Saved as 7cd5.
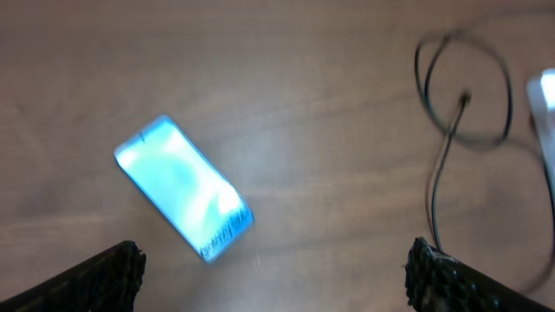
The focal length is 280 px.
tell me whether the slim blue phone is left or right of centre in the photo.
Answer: left
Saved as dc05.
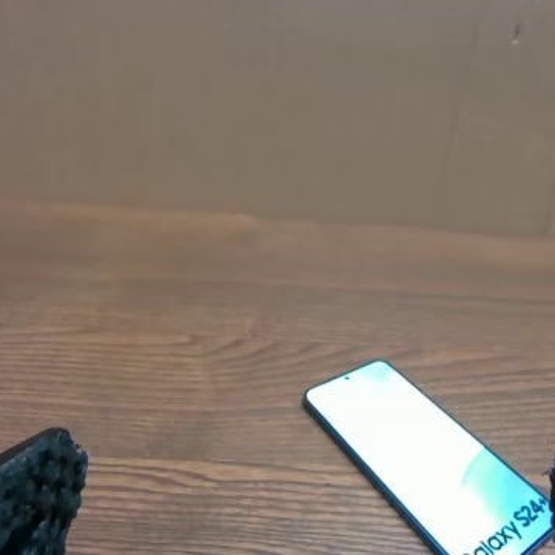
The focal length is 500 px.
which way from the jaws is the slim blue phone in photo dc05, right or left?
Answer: right
